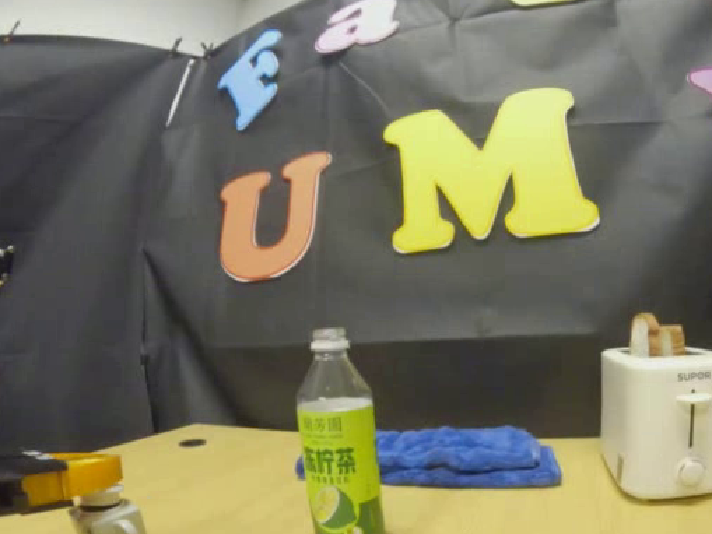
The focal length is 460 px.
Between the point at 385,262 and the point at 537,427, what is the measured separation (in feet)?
1.396

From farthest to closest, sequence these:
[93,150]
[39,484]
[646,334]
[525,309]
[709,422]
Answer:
[93,150], [525,309], [646,334], [709,422], [39,484]

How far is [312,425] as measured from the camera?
0.313m

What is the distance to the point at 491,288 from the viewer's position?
0.733m

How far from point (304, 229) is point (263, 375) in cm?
35.6

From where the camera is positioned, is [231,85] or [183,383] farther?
[231,85]

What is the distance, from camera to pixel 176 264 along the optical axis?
117.1 centimetres

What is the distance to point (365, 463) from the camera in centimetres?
30.8

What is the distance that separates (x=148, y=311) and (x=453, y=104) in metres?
0.944

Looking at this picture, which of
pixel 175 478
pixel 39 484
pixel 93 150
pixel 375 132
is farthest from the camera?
pixel 93 150

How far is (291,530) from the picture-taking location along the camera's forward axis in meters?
0.364

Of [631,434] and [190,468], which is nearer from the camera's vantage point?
[631,434]

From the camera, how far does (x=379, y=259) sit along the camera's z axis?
33.89 inches

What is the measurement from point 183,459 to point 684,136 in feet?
3.322

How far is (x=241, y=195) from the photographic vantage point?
1.124 m

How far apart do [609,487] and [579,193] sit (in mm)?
510

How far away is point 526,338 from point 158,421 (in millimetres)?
956

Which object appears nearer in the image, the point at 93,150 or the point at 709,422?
the point at 709,422

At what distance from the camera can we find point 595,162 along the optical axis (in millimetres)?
679

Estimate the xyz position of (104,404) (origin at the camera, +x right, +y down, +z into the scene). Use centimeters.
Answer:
(-66.8, 34.9, 102.7)

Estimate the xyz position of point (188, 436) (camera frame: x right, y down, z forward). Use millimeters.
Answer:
(-354, 368, 842)

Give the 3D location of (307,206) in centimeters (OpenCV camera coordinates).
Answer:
(-10.4, -15.3, 99.3)

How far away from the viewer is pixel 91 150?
1.256 meters
